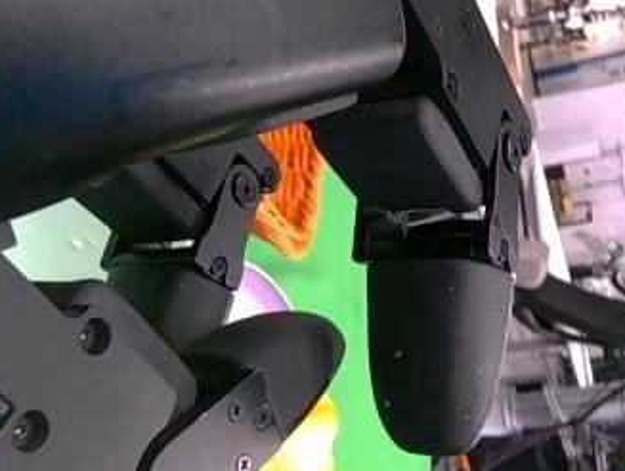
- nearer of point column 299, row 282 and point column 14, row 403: Point column 14, row 403.
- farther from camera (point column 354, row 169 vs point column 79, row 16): Point column 354, row 169.
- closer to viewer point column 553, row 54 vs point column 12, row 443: Point column 12, row 443.
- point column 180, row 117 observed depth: 6.8 cm.
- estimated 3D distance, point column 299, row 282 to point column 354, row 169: 49.3 cm.
